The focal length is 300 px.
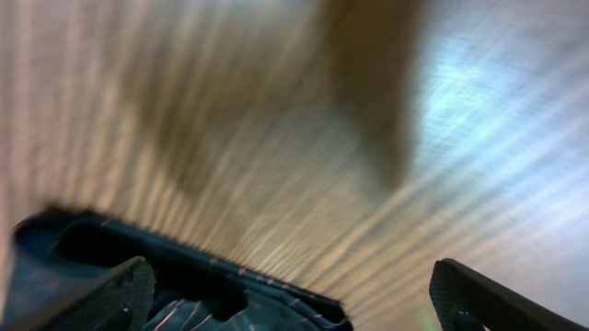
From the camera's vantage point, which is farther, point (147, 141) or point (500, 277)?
point (500, 277)

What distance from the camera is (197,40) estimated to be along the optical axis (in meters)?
0.077

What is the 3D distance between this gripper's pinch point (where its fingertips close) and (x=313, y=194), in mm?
31

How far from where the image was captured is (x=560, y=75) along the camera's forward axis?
0.078 m

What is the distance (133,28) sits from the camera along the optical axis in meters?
0.076

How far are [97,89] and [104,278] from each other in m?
0.054

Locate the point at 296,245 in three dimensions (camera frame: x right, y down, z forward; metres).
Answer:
(0.002, 0.037, 0.135)

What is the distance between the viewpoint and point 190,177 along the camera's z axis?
110mm

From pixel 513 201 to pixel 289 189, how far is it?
0.273ft

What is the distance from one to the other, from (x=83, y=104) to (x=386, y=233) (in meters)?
0.120

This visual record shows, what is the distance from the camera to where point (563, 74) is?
0.077m

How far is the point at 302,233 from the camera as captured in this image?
0.129 m

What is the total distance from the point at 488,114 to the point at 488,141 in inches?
0.41

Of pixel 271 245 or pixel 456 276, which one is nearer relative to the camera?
pixel 456 276

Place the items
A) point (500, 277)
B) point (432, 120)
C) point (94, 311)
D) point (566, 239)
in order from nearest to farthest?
point (94, 311)
point (432, 120)
point (566, 239)
point (500, 277)

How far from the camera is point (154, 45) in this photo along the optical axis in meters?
0.078

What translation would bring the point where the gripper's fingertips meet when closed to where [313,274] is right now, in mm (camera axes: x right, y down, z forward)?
(11, 21, 57)

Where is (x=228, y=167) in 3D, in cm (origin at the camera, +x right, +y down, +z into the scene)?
(-2.2, 0.1, 10.6)

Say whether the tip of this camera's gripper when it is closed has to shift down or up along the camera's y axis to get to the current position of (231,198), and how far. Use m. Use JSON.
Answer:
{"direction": "up", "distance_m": 0.022}

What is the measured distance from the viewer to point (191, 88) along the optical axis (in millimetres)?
86

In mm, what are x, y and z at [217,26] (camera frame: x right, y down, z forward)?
(-19, -35, 74)

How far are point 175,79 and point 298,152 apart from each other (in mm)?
43

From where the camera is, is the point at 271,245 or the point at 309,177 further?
the point at 271,245

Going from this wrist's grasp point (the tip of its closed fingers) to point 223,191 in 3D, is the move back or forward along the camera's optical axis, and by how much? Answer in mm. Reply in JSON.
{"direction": "forward", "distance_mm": 19}

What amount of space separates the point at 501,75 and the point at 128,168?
0.122m

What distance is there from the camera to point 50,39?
0.258 ft

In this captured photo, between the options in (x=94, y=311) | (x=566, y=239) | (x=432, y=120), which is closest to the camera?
(x=94, y=311)
